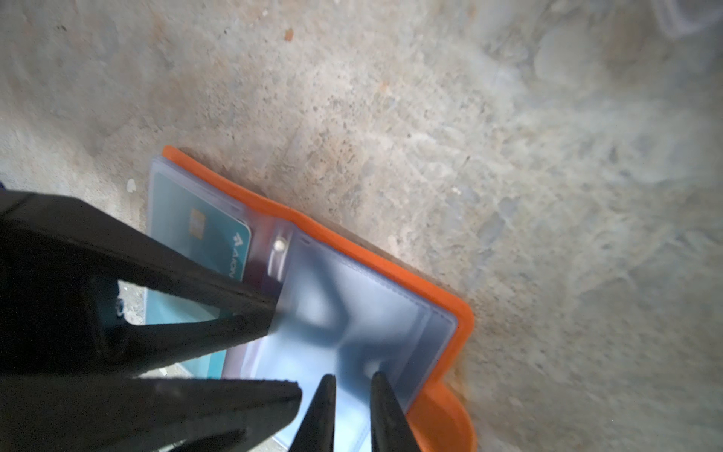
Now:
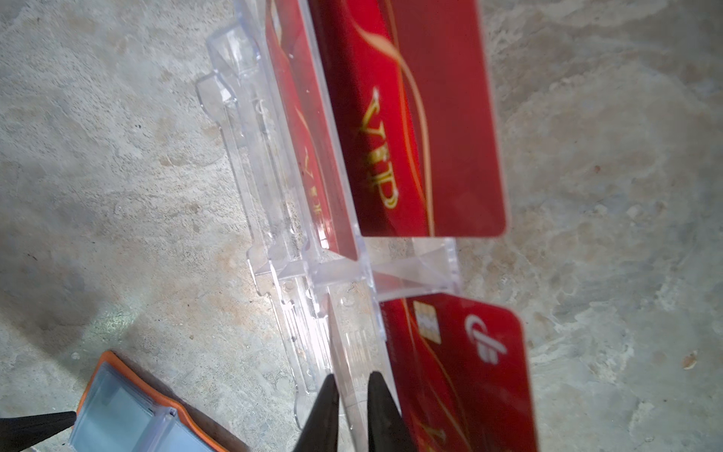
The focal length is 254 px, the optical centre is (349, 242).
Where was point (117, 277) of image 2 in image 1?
out of view
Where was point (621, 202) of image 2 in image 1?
out of view
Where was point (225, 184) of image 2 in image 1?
out of view
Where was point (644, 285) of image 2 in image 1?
out of view
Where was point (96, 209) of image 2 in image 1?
out of view
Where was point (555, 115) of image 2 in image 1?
out of view
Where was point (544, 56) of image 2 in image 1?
out of view
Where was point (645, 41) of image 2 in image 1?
out of view
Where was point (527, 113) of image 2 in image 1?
out of view
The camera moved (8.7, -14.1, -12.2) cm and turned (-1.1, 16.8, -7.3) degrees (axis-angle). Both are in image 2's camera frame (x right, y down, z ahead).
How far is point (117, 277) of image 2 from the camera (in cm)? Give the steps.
Match in image 1: out of view, so can't triangulate
Estimated depth: about 19.8 cm
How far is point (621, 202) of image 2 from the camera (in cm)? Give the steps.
Match in image 1: out of view, so can't triangulate
Estimated depth: about 14.0 cm
